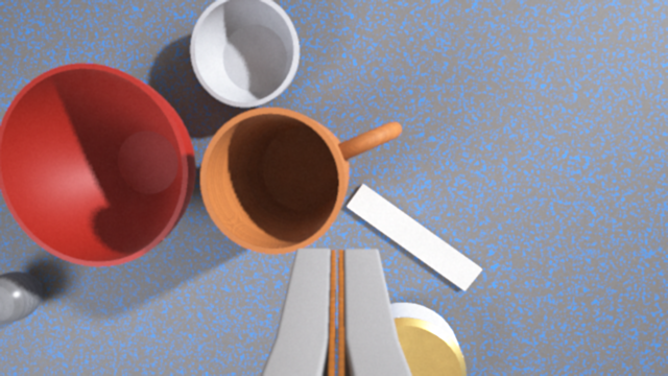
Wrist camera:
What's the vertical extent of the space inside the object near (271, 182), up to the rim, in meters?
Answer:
Around 0.100 meters.
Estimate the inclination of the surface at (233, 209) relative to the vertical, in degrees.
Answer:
Around 1 deg.
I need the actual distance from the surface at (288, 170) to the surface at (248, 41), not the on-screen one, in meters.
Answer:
Around 0.101 meters.
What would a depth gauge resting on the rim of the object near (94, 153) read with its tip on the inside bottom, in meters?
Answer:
Around 0.066 meters.
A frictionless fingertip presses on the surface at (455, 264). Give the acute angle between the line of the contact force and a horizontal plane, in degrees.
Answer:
Around 90 deg.
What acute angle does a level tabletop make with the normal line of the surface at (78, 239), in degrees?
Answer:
Around 18 deg.
